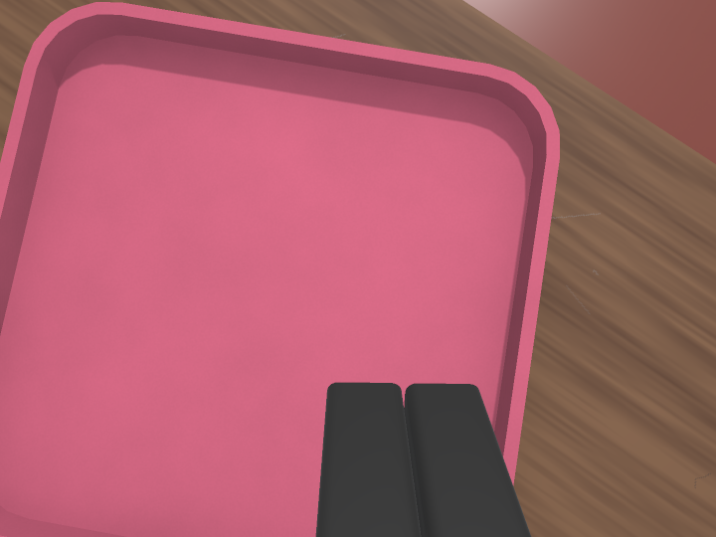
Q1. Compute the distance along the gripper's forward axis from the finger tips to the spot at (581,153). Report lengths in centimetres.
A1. 11.0 cm

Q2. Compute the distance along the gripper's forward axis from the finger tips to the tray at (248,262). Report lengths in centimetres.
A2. 8.8 cm

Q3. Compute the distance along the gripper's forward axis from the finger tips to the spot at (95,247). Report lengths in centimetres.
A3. 9.1 cm

